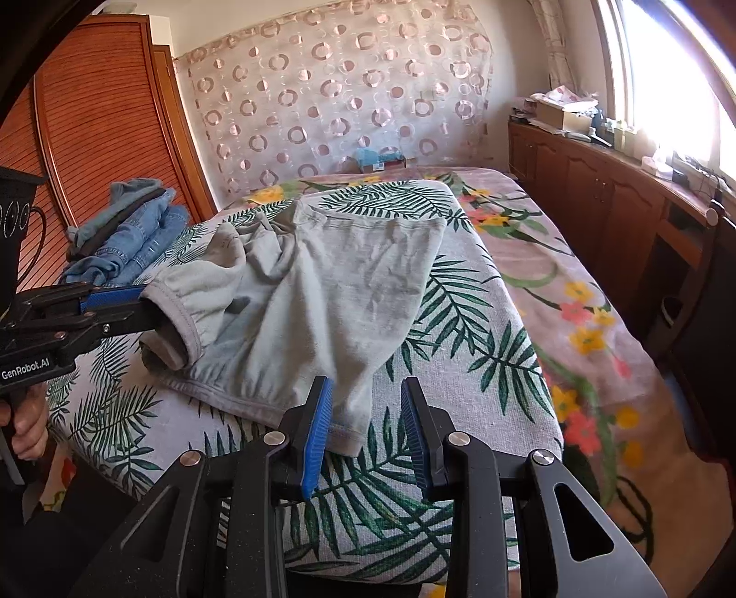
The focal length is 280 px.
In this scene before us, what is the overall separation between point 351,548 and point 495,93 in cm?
232.0

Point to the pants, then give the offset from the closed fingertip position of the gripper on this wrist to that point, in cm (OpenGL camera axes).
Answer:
[331,295], offset (-2.7, 5.1, -9.6)

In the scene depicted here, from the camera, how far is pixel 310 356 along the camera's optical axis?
168mm

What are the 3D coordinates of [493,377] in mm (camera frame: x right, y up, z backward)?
(75, -37, -151)

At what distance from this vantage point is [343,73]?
142.9 cm

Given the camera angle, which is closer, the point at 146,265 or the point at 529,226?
the point at 146,265

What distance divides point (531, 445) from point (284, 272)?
0.23 m

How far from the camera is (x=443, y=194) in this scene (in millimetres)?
365

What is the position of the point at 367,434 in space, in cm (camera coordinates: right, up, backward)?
(0.2, -6.4, -14.1)

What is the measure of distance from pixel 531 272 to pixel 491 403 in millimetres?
600

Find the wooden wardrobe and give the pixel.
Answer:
[92,138]

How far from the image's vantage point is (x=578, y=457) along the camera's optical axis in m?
0.29

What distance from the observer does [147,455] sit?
0.454ft

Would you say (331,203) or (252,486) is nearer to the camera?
(252,486)

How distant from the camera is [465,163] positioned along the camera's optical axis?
5.809 ft

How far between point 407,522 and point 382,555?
20 mm

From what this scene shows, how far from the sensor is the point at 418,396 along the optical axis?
10.1 centimetres

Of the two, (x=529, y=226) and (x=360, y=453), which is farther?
(x=529, y=226)

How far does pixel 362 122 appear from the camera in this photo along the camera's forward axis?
1690 millimetres
